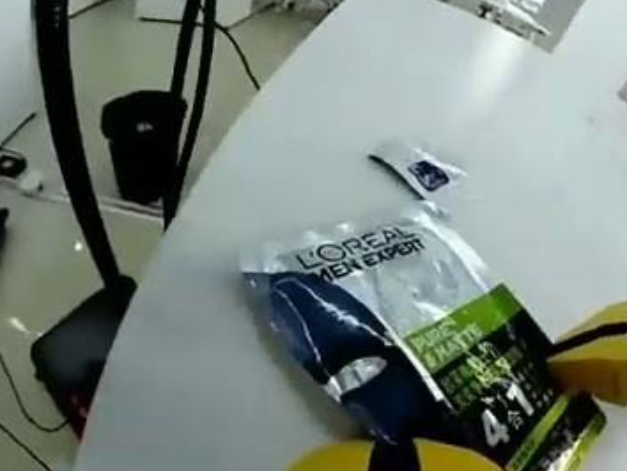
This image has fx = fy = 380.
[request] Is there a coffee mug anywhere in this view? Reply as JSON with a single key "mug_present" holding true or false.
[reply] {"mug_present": false}
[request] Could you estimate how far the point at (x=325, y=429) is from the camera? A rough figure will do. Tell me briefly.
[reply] Close to 12 cm.
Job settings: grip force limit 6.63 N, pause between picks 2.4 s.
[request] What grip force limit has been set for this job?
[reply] 6.63 N
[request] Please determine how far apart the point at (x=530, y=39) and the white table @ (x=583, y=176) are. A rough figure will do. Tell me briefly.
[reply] About 238 cm, straight-line.
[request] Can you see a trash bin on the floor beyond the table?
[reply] Yes, a black bin is standing on the floor near the top left.
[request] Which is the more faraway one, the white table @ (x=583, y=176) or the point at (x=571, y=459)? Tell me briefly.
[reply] Probably the white table @ (x=583, y=176).
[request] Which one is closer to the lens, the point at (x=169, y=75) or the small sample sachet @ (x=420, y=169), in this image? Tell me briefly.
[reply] The small sample sachet @ (x=420, y=169) is closer to the camera.
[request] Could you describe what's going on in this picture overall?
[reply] A shiny face mask packet lies on a smooth white surface, with a smaller white piece of packaging just beyond it. Yellow gripper fingers reach in from the lower edge and the right side. Off to the left, the floor holds a black bin, some cables and dark upright supports.
